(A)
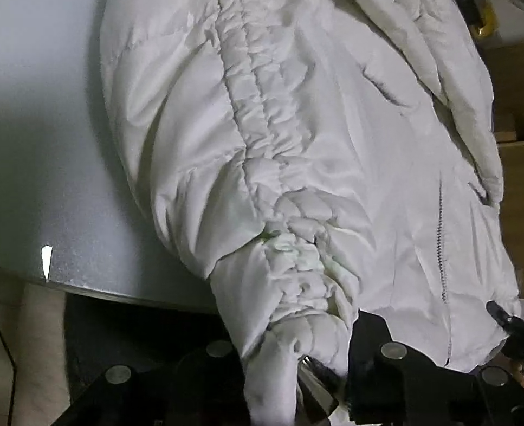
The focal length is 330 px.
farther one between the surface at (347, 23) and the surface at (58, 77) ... The surface at (347, 23)
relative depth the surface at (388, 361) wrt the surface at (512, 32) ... -163.0 centimeters
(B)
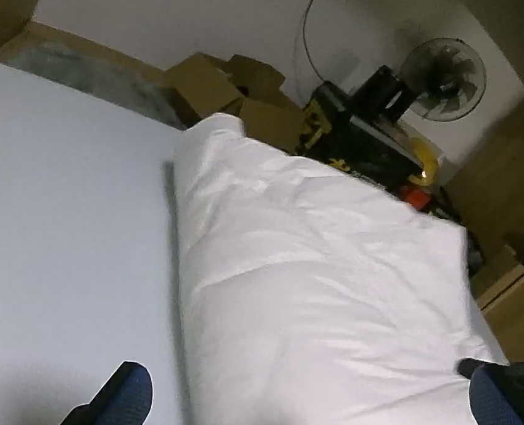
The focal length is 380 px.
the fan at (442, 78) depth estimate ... 154.9 centimeters
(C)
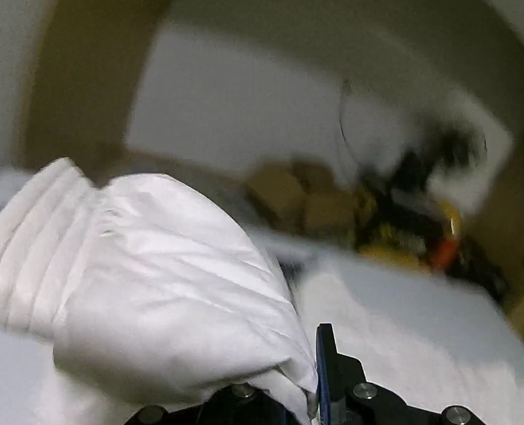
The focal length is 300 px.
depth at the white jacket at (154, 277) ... 13.2 centimeters
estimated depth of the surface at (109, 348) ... 10.7 centimeters
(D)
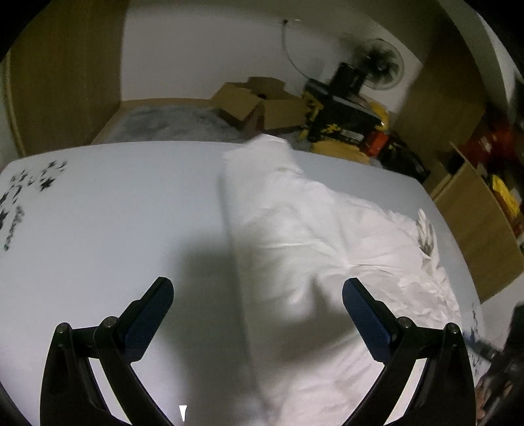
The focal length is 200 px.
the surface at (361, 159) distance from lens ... 129.6 centimeters
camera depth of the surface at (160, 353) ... 14.9 centimeters
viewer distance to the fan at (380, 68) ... 92.4 centimeters
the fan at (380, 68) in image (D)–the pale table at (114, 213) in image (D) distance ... 165.6 centimeters
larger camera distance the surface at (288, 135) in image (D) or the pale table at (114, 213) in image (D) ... The surface at (288, 135) in image (D)
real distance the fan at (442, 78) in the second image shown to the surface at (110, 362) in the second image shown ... 176.9 centimeters
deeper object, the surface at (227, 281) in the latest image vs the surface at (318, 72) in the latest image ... The surface at (318, 72) in the latest image
